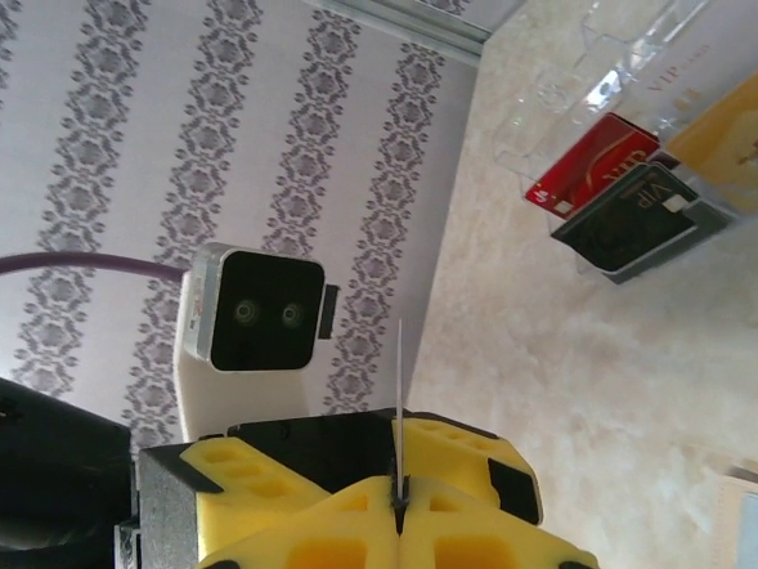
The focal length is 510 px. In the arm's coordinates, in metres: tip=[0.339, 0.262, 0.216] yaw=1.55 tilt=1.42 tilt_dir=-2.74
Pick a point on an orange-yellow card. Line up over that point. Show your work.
Orange-yellow card: pixel (747, 143)
Where the gripper would land: right of the picture
Gap right in the picture ~ 0.019 m (measured in the arm's xy plane; from this camera angle, the point appears left of the landing spot)
Gap up in the picture ~ 0.181 m
Picture right, in the arm's axes = (cos(yaw), sin(yaw)) = (cos(1.55), sin(1.55)) = (0.021, 1.000)
Picture up, in the arm's axes = (-sin(yaw), cos(yaw)) = (-1.000, 0.021)
Move = gap right * picture right + gap up * picture up = 0.019 * (0.021, 1.000) + 0.181 * (-1.000, 0.021) = (-0.181, 0.023) m
Target = tip + move = (0.339, 0.262) + (-0.181, 0.023) = (0.158, 0.285) m
Length of the move = sqrt((-0.181)**2 + 0.023**2) = 0.182 m
Lined up before moving (within 0.02 m)? 0.182 >= 0.02, so no
